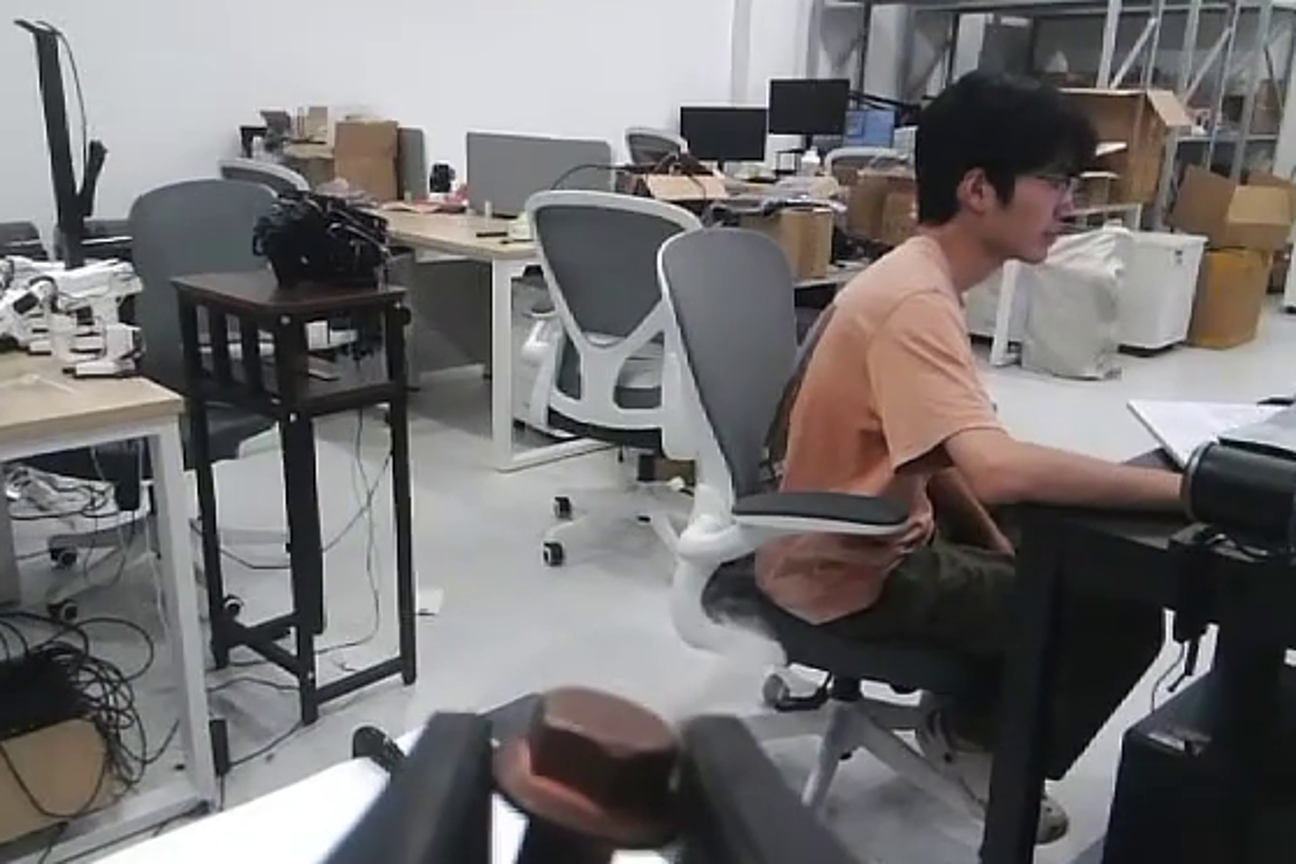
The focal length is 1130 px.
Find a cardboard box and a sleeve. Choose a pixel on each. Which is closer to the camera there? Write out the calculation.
Cardboard box: pixel (1234, 277), depth ≈ 540.8 cm
Sleeve: pixel (930, 396), depth ≈ 149.4 cm
Compare the depths: 149.4 < 540.8
Closer: sleeve
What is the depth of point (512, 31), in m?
4.842
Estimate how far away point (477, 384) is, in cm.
475.6
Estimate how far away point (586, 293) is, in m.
2.770
